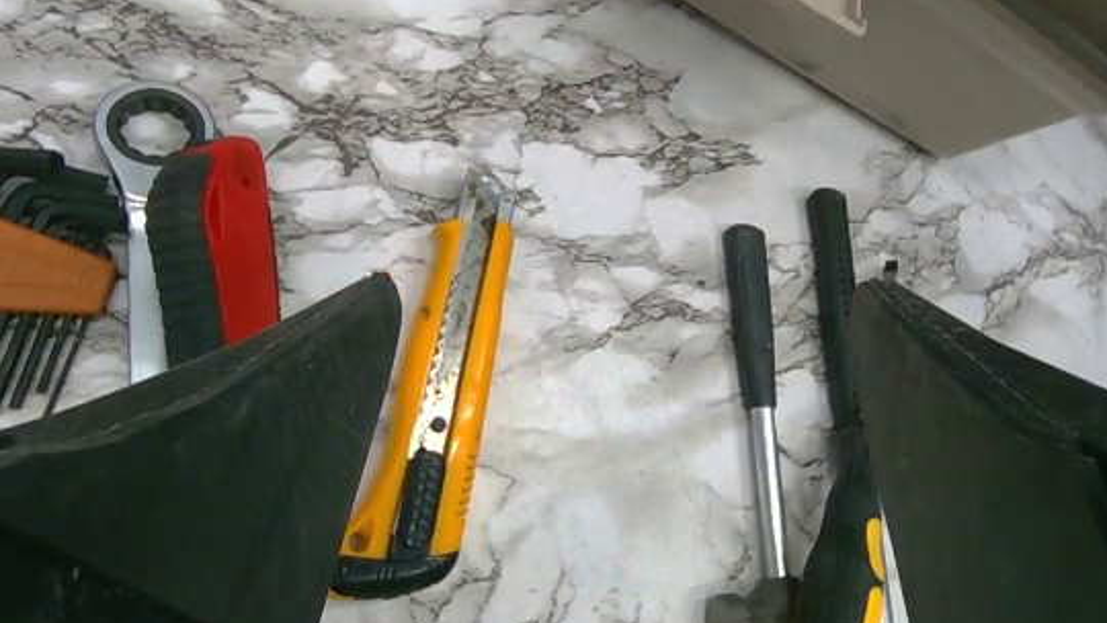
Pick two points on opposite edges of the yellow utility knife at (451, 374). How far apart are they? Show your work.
True size ≈ 13.9 cm
Edge pixels: (385, 598), (507, 189)
Size in pixels = √((507 − 385)² + (598 − 189)²) = 427 px
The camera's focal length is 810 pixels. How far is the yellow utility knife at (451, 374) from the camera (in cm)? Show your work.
Depth = focal length × true size ÷ size in pixels = 810 × 13.9 ÷ 427 = 26.4 cm
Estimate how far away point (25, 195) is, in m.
0.221
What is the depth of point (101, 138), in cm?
23.5
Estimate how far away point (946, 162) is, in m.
0.476
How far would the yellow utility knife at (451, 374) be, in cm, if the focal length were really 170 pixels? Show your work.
Depth = focal length × true size ÷ size in pixels = 170 × 13.9 ÷ 427 = 5.5 cm
